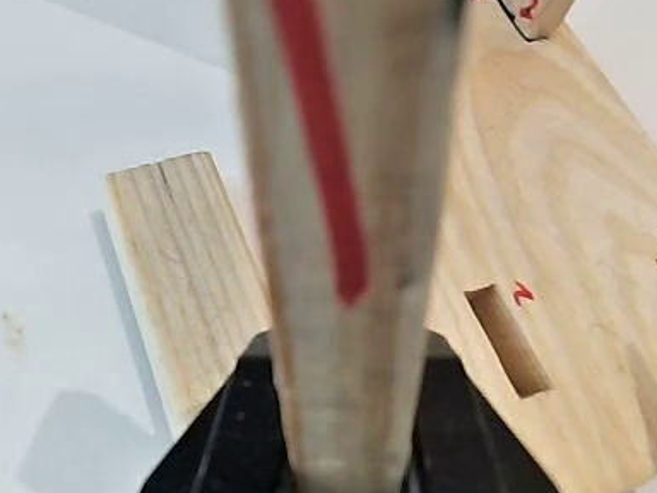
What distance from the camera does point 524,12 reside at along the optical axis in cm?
22.6

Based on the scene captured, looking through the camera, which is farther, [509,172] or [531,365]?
[509,172]

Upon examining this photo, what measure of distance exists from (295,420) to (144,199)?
121 mm

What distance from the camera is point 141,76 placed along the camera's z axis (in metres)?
0.203

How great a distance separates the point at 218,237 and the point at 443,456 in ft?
0.365

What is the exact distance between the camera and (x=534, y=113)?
0.658 feet

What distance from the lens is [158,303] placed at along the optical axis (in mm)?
143

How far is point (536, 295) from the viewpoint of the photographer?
159 millimetres

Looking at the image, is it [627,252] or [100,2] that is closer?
[627,252]

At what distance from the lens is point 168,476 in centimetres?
5.9

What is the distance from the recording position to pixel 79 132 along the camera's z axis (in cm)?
18.5

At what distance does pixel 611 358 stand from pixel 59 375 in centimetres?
16.1

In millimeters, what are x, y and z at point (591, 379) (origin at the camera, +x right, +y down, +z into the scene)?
(78, 39, 147)

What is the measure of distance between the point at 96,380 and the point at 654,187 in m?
0.202

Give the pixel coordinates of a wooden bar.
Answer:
[329,100]

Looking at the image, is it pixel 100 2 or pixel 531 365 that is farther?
pixel 100 2

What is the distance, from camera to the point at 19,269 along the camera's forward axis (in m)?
0.157

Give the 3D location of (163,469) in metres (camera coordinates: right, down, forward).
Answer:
(-0.020, 0.027, 0.060)
